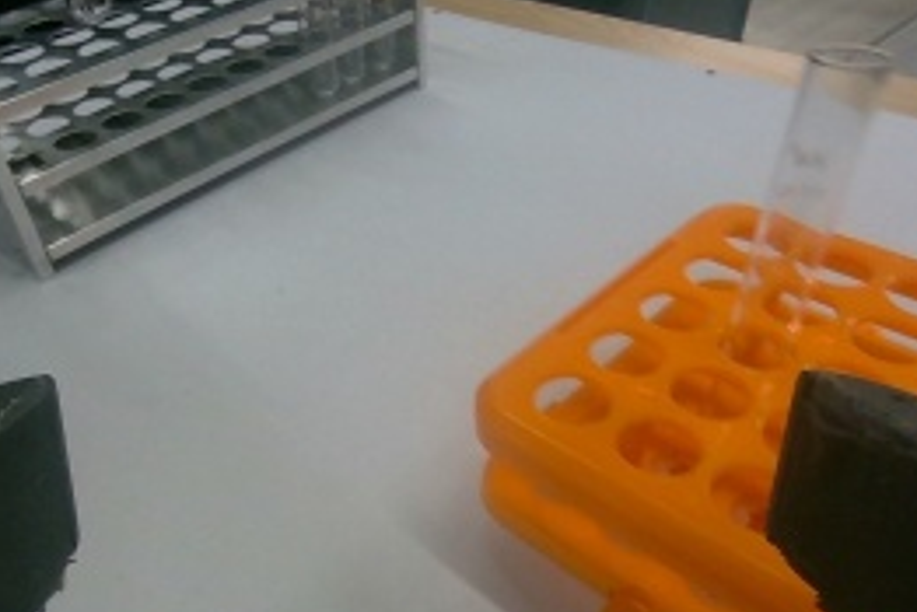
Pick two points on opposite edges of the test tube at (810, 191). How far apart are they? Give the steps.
Actual span ~ 7.1 cm
Endpoints: (761, 369), (852, 46)
Span in pixels = sqrt((852 - 761)**2 + (369 - 46)**2) = 336 px
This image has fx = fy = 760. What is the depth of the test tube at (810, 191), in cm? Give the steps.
Distance = focal length * actual span / span in pixels = 760 * 7.1 / 336 = 16.1 cm
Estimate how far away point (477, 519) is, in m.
0.216
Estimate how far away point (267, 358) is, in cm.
27.5
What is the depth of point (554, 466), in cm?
17.0
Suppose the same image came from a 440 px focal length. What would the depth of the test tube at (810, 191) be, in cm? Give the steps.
Distance = focal length * actual span / span in pixels = 440 * 7.1 / 336 = 9.3 cm
